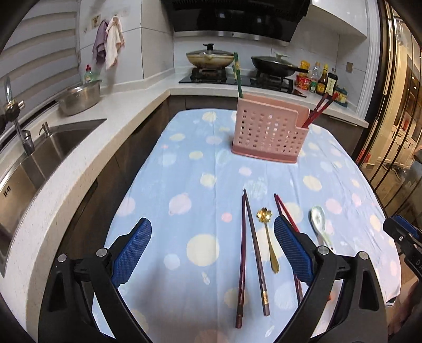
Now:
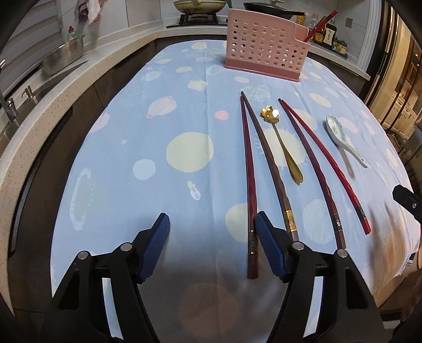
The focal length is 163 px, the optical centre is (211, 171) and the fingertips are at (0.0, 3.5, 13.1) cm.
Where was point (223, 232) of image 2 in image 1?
[222, 303]
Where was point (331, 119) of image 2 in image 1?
[316, 210]
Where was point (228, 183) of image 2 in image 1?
[227, 274]
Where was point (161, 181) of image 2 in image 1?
[184, 271]
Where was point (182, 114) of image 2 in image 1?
[196, 215]
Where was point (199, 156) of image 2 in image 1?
[209, 254]
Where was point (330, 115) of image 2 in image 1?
[316, 206]
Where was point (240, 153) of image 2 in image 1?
[238, 252]
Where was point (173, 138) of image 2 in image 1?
[190, 238]
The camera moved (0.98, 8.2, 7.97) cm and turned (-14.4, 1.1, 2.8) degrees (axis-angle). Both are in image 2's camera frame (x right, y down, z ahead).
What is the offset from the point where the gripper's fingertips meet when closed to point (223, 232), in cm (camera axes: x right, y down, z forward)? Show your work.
Match in image 1: (222, 303)
Lens distortion: too large to triangulate
Depth ≈ 12.3 cm
Right of the camera ≈ 1.0 cm
Down from the camera ≈ 4.9 cm
From the fingertips = (right, down, depth) - fingertips = (1.0, 4.9, 12.3) - (0.0, 3.5, 13.1) = (1.0, 1.4, -0.8) cm
If I closed now, would that point be between the fingertips? maybe
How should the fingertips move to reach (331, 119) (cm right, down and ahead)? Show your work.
Match in image 1: (316, 210)
Lens distortion: too large to triangulate
Depth ≈ 20.3 cm
Right of the camera ≈ 19.6 cm
Down from the camera ≈ -8.4 cm
From the fingertips = (right, down, depth) - fingertips = (19.6, -8.4, 20.3) - (0.0, 3.5, 13.1) = (19.6, -11.9, 7.2) cm
If I closed now, would that point be between the fingertips? no
